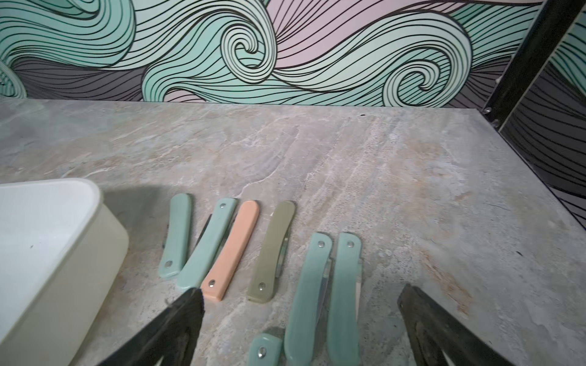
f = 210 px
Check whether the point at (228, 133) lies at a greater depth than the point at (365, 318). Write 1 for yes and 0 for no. 1
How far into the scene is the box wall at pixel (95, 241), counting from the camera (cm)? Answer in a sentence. The z-distance from the camera to the box wall at pixel (95, 241) is 16.1 centimetres.
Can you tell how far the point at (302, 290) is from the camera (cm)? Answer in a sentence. In this image, the depth of the point at (302, 290) is roughly 16.7 centimetres.
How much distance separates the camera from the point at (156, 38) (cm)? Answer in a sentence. In camera coordinates, the point at (156, 38) has a depth of 40.7 centimetres.
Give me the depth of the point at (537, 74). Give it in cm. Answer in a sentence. The z-distance from the camera to the point at (537, 74) is 33.7 centimetres.
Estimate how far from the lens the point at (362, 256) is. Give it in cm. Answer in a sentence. The z-distance from the camera to the point at (362, 256) is 19.2 centimetres.
